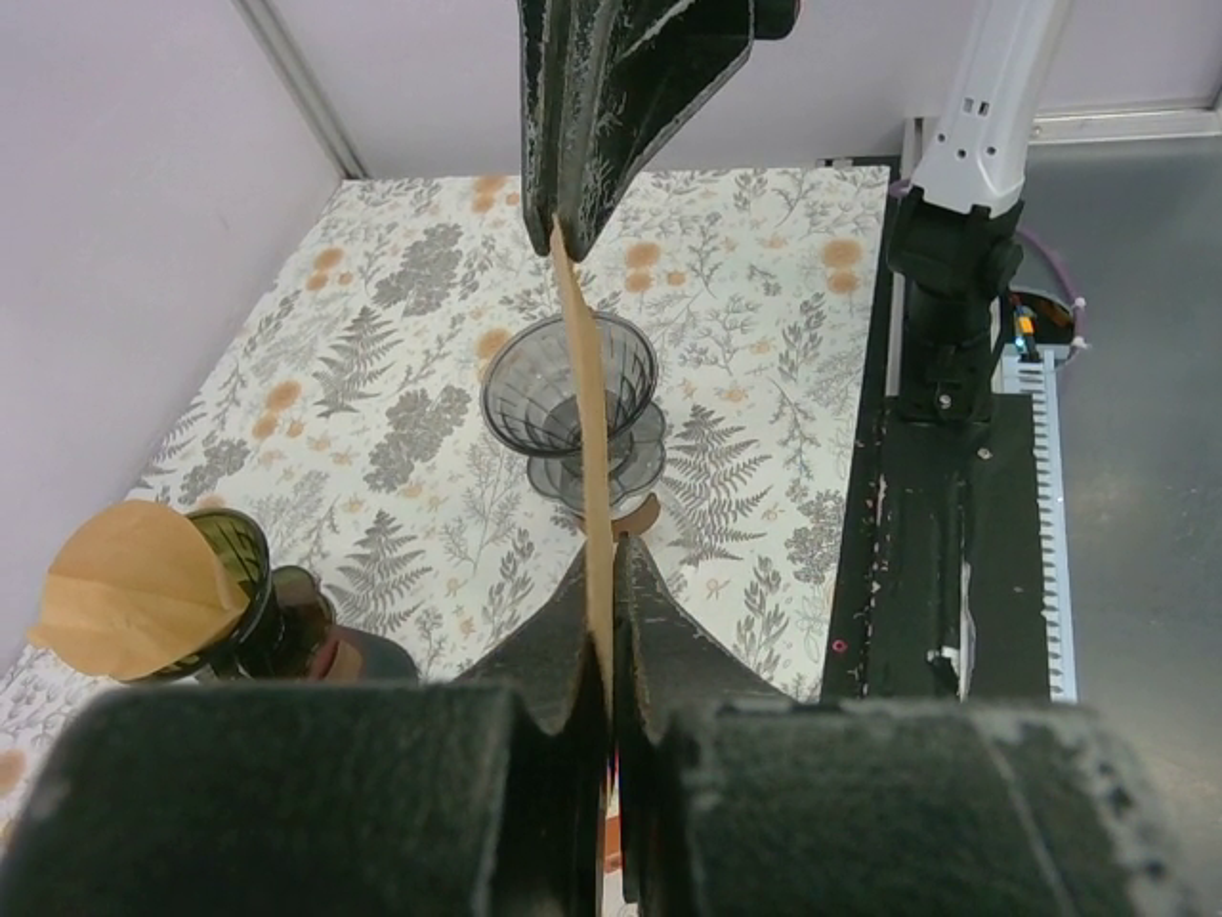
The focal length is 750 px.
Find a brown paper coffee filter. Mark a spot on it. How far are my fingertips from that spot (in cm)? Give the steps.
Where the fingertips would meet: pixel (612, 559), depth ≈ 14.9 cm
Brown paper coffee filter: pixel (138, 593), depth ≈ 42.5 cm
Ahead = object depth - fingertip depth = 42.5 - 14.9 = 27.6 cm
Right of the fingertips ≈ -27.6 cm
Down from the fingertips ≈ 5.6 cm
Straight-line distance = √(ahead² + right² + down²) = √(27.6² + (-27.6)² + 5.6²) = 39.4 cm
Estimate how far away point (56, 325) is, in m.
0.695
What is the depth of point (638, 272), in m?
0.777
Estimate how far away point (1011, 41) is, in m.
0.443
